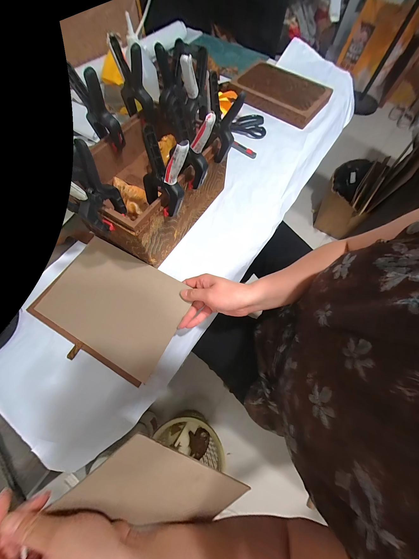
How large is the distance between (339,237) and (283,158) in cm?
95.8

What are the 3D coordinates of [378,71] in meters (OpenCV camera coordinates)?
(1.448, -1.785, 1.699)

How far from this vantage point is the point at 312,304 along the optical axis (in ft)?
0.884

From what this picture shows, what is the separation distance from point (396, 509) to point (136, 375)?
30.3cm

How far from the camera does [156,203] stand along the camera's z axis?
0.298 m

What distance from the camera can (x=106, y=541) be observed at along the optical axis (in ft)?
0.588

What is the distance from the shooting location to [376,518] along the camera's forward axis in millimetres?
134

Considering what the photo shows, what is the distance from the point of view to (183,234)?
42.3cm

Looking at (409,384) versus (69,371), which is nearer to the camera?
(409,384)

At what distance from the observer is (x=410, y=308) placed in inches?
6.05

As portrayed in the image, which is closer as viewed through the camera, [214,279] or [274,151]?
[214,279]

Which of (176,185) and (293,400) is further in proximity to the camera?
(176,185)

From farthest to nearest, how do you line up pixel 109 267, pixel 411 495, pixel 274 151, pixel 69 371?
pixel 274 151 → pixel 109 267 → pixel 69 371 → pixel 411 495

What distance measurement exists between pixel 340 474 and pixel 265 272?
1.729 ft

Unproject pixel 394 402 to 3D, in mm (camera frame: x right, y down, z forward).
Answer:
(137, 92, 147)

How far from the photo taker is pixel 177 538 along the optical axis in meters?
0.213

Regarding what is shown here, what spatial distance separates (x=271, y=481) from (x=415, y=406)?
102.6 centimetres

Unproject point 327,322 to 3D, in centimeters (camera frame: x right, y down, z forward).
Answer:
(13.5, 4.9, 22.7)

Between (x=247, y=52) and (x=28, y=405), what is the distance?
1223 millimetres

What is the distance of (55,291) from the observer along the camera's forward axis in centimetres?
36.7

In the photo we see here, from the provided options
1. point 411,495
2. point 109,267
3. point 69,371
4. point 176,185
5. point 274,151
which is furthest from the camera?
point 274,151

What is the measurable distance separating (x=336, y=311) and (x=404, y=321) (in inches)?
2.80

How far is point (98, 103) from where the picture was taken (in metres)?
0.310
